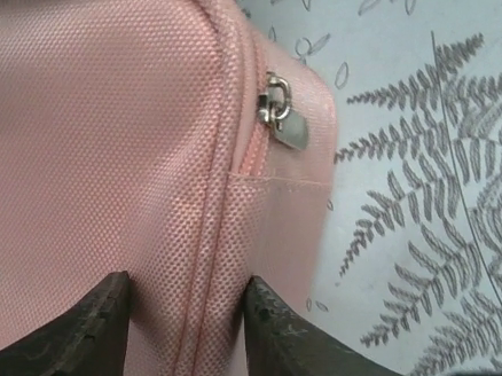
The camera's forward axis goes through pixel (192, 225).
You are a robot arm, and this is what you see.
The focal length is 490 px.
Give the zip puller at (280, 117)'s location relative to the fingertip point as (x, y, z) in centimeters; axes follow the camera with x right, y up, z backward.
2.5, 4.7, 2.0
